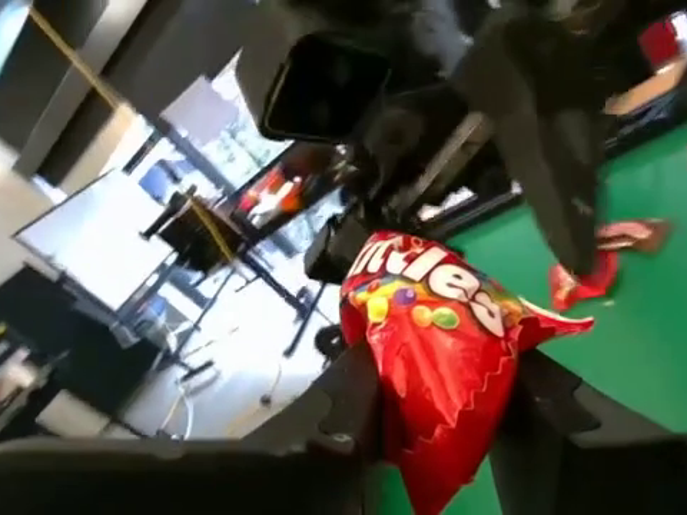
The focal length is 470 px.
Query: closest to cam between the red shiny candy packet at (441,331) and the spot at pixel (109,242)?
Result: The red shiny candy packet at (441,331)
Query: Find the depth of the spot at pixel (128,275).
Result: Roughly 12.8 feet
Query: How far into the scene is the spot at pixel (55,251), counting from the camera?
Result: Roughly 11.9 feet
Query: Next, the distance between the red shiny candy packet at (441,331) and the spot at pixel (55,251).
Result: Roughly 13.6 feet
